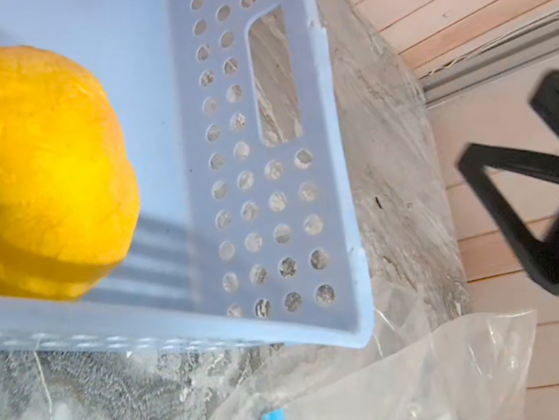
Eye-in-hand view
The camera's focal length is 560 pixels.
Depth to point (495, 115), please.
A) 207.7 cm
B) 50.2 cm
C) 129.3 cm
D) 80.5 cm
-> D)
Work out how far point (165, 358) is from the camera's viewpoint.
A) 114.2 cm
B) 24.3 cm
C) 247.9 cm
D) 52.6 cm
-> B)
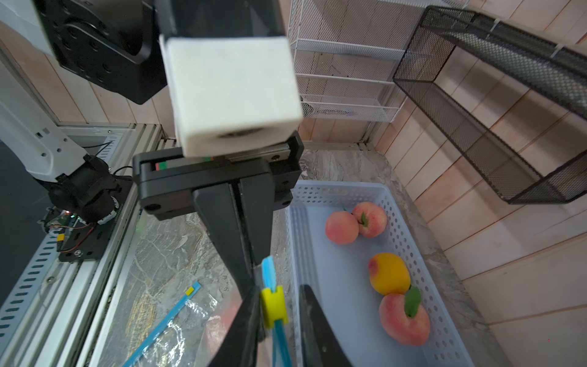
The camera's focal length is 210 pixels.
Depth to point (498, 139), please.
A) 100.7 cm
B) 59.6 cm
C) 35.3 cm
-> C)
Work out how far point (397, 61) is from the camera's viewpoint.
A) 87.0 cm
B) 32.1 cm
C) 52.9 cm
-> C)
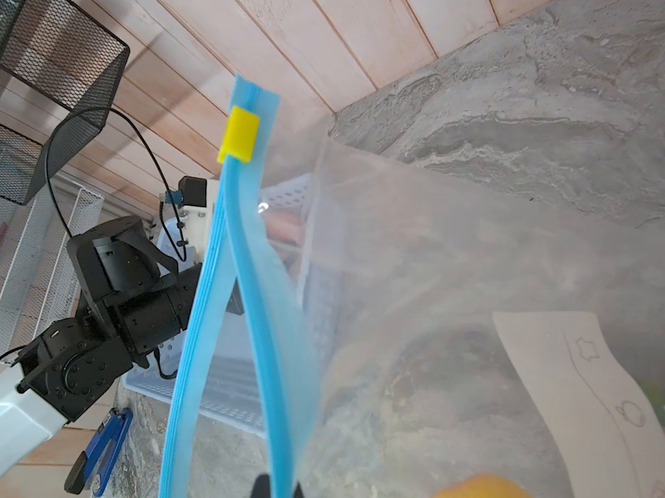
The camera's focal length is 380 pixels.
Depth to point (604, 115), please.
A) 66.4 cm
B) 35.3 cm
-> B)
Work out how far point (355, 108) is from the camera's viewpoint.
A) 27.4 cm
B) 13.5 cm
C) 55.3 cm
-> C)
